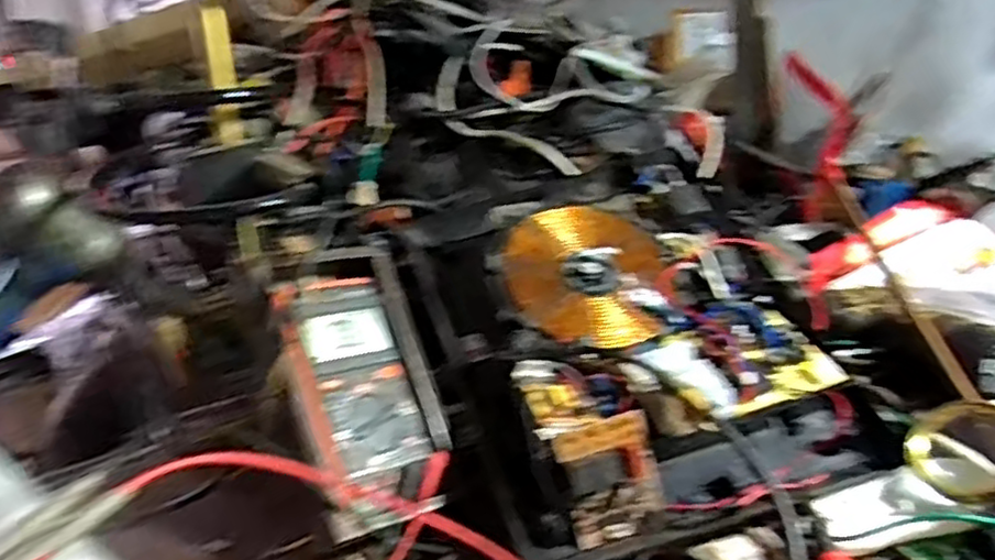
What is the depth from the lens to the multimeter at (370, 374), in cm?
54.1
